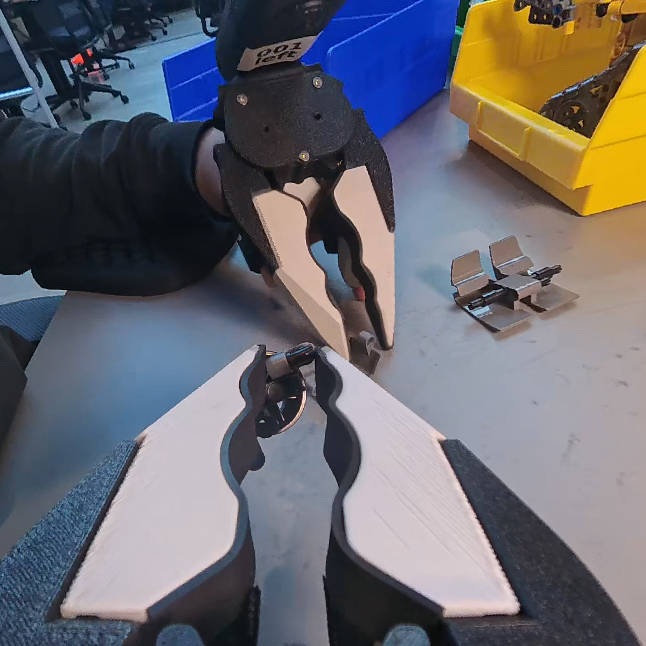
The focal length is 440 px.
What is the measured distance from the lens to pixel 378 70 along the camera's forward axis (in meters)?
0.47

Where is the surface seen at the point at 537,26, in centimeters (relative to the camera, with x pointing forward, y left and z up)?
(44.9, -18.4, 24.9)

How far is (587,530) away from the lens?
16.6 cm

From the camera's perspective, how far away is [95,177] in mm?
333

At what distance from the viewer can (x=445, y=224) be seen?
0.37 meters

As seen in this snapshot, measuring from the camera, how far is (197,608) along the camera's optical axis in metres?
0.06

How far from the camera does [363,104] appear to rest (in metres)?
0.47

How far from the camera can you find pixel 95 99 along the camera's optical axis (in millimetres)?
4391

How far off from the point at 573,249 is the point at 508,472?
0.19 m

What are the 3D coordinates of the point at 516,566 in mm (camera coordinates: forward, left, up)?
(65, -30, -39)

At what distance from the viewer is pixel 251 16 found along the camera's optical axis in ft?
0.67

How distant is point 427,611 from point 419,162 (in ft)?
1.49

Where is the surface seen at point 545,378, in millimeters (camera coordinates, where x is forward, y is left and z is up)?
(230, -112, -32)

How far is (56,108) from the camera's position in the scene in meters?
4.14

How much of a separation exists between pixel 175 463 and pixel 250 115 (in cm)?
21.8
